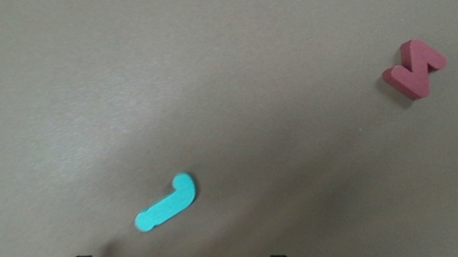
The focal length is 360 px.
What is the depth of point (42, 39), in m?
0.175
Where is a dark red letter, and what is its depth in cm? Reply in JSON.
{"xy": [414, 70], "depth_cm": 18.5}
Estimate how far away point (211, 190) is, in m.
0.180
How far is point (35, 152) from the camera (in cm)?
17.4
